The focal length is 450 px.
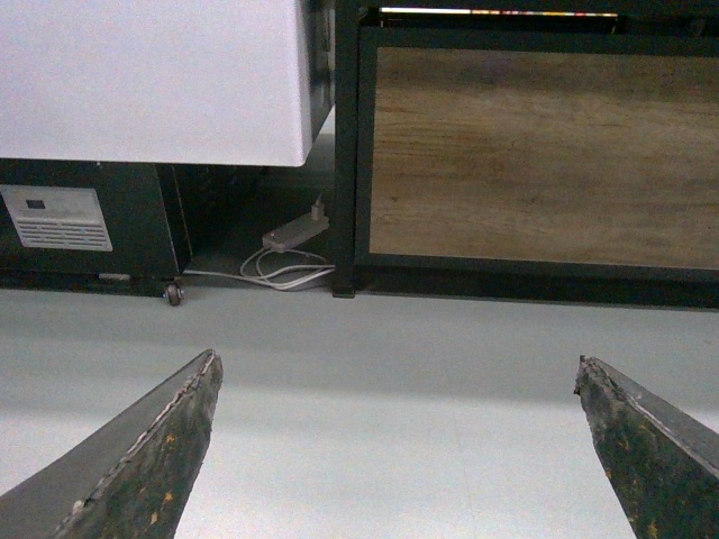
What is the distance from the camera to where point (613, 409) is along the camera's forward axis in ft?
0.283

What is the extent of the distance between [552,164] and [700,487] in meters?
0.885

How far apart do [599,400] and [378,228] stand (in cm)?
85.7

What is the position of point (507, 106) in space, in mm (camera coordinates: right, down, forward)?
(267, -303, 803)

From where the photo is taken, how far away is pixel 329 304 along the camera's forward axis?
104.8 centimetres

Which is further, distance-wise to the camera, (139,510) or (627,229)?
(627,229)

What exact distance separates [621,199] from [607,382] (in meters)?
0.930

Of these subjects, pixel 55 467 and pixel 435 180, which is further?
pixel 435 180

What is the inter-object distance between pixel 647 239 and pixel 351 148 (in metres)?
0.635

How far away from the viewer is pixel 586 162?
0.852 meters

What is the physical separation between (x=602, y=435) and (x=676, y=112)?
92.9cm

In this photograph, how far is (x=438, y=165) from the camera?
2.869 ft

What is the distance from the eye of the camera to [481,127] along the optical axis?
2.720ft

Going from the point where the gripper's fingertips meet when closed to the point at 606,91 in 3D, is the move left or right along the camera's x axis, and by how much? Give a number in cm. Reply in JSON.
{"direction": "right", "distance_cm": 42.5}

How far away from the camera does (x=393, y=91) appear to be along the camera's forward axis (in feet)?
2.635

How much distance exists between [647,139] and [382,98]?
1.621 ft

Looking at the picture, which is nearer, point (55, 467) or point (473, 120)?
point (55, 467)

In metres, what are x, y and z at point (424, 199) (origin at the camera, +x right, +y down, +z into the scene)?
(0.131, -0.150, 0.903)

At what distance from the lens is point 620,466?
3.33 inches

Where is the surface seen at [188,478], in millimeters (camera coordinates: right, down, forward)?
(-33, 39, 85)

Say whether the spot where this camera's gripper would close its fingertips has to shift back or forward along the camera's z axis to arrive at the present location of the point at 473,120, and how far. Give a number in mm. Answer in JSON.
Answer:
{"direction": "forward", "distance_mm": 719}

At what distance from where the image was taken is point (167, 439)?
0.077 m

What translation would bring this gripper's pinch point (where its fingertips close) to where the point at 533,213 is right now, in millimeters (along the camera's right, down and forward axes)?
(343, -143, 801)

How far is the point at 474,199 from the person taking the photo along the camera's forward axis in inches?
35.29

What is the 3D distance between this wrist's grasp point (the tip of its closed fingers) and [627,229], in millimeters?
974
